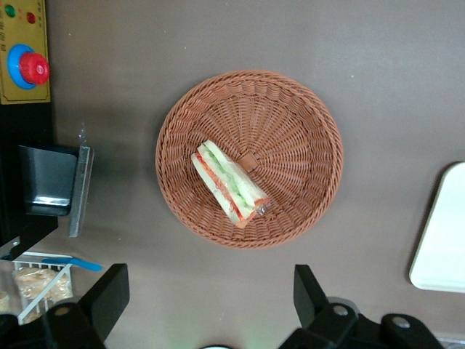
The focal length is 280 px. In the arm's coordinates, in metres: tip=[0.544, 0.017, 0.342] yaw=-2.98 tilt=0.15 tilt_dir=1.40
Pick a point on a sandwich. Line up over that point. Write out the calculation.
Sandwich: at (231, 183)
Spot straight below the gripper: (235, 150)
Offset right in the image ≈ -0.003 m
Offset up in the image ≈ -0.034 m
Image right, in the arm's axes = (cos(yaw), sin(yaw)) = (cos(-2.98), sin(-2.98)) = (-0.987, -0.161)
Image up, in the arm's axes = (-sin(yaw), cos(yaw)) = (0.161, -0.987)
Move = offset right · image right + offset up · image up = -0.003 · (-0.987, -0.161) + (-0.034) · (0.161, -0.987) = (-0.003, 0.034) m
Goal = tip + move = (0.544, 0.017) + (-0.003, 0.034) = (0.541, 0.051) m
Distance to move = √((-0.003)² + 0.034²) = 0.034 m
Lined up to begin with (within 0.02 m)? 0.034 ≥ 0.02, so no
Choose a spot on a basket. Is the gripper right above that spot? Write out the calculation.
Basket: at (290, 131)
Spot straight below the gripper: (235, 150)
Offset right in the image ≈ 0.092 m
Offset up in the image ≈ 0.031 m
Image right, in the arm's axes = (cos(yaw), sin(yaw)) = (cos(-2.98), sin(-2.98)) = (-0.987, -0.161)
Image up, in the arm's axes = (-sin(yaw), cos(yaw)) = (0.161, -0.987)
Move = offset right · image right + offset up · image up = 0.092 · (-0.987, -0.161) + 0.031 · (0.161, -0.987) = (-0.086, -0.045) m
Goal = tip + move = (0.544, 0.017) + (-0.086, -0.045) = (0.458, -0.028) m
Distance to move = √((-0.086)² + (-0.045)²) = 0.097 m
Lined up (within 0.02 m)? 0.097 ≥ 0.02, so no
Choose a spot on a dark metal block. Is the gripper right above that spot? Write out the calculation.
Dark metal block: at (51, 189)
Spot straight below the gripper: (235, 150)
Offset right in the image ≈ -0.293 m
Offset up in the image ≈ -0.051 m
Image right, in the arm's axes = (cos(yaw), sin(yaw)) = (cos(-2.98), sin(-2.98)) = (-0.987, -0.161)
Image up, in the arm's axes = (-sin(yaw), cos(yaw)) = (0.161, -0.987)
Move = offset right · image right + offset up · image up = -0.293 · (-0.987, -0.161) + (-0.051) · (0.161, -0.987) = (0.281, 0.098) m
Goal = tip + move = (0.544, 0.017) + (0.281, 0.098) = (0.825, 0.115) m
Distance to move = √(0.281² + 0.098²) = 0.298 m
Lined up (within 0.02 m)? 0.298 ≥ 0.02, so no
